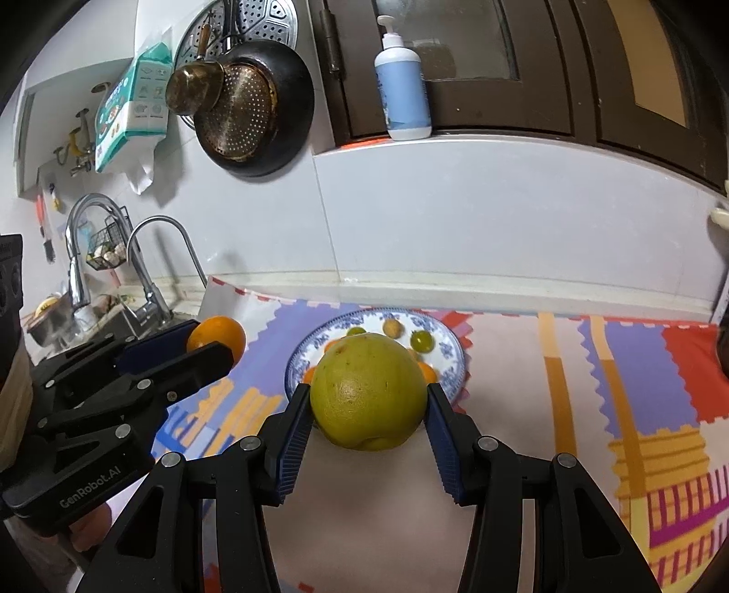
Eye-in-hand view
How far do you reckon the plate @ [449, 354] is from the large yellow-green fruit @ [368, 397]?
approximately 0.251 m

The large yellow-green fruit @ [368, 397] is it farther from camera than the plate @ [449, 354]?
no

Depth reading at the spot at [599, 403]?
approximately 0.222 m

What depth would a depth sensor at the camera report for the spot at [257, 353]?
approximately 0.396 m

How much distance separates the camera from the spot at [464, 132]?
approximately 0.312 m

